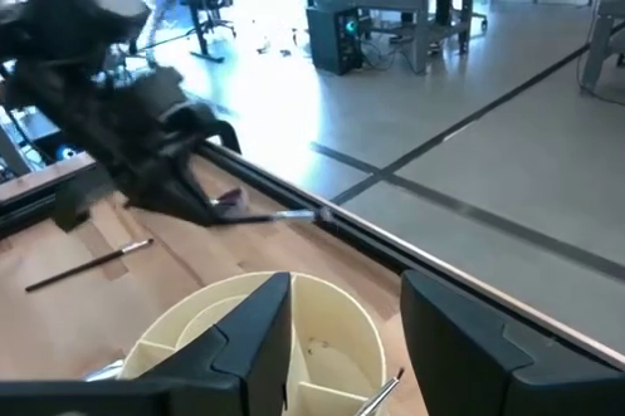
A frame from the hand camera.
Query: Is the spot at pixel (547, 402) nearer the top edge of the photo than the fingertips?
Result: No
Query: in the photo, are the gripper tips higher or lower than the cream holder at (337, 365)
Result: Higher
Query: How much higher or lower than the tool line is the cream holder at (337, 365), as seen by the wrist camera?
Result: Down 12.0 cm
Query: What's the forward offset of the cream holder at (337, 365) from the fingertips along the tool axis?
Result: 11.5 cm
